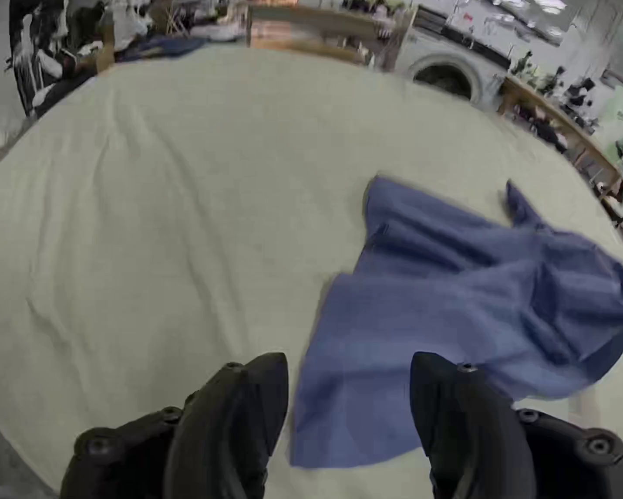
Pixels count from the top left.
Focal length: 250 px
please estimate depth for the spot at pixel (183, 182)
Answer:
24.6 cm
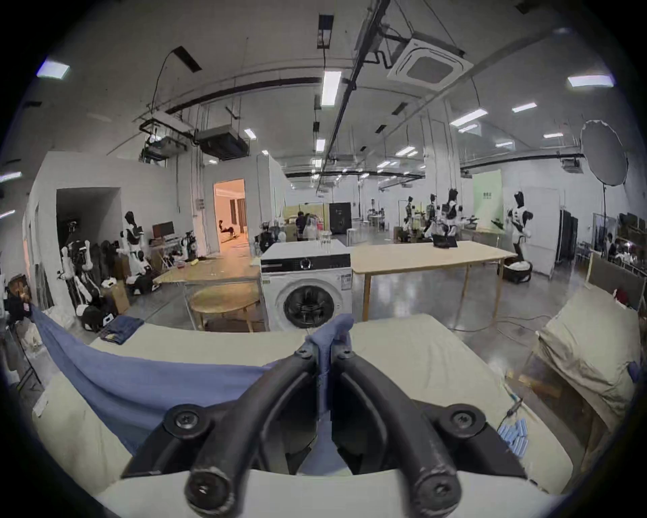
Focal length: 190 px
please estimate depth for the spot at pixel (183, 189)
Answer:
459.3 cm
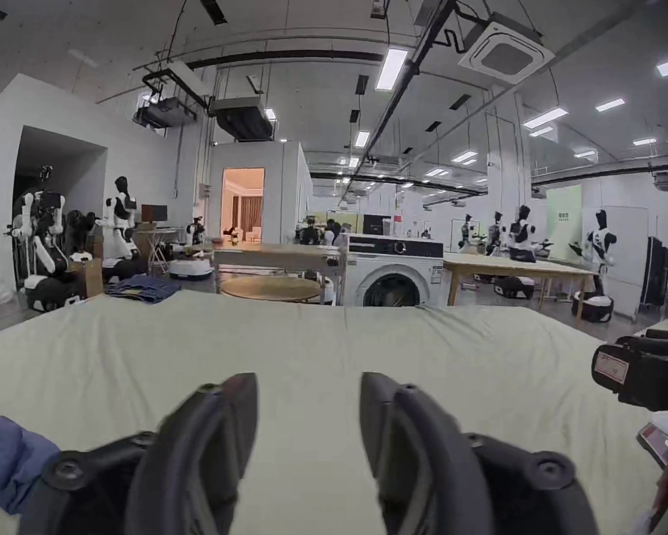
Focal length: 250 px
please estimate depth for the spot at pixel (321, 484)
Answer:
23.4 cm
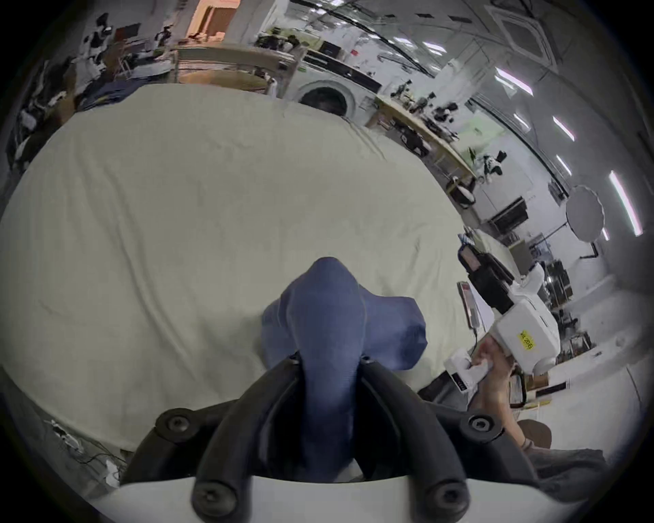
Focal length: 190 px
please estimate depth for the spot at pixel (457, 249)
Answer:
66.9 cm
